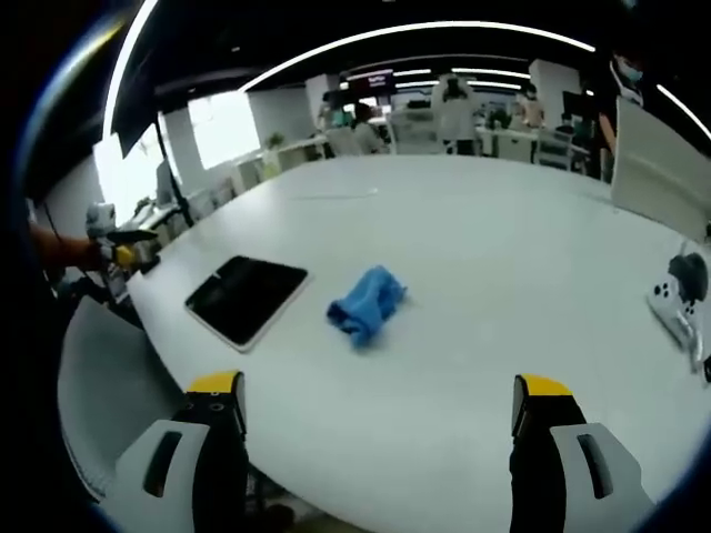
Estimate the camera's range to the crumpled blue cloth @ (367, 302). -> Approximately 25.1 centimeters.
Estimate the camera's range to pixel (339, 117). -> Approximately 357.8 centimeters.
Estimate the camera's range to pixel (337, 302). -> Approximately 25.6 centimeters.
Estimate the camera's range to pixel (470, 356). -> Approximately 20.7 centimeters.
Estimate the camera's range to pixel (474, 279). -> Approximately 29.5 centimeters.
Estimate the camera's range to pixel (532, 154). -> Approximately 206.6 centimeters.
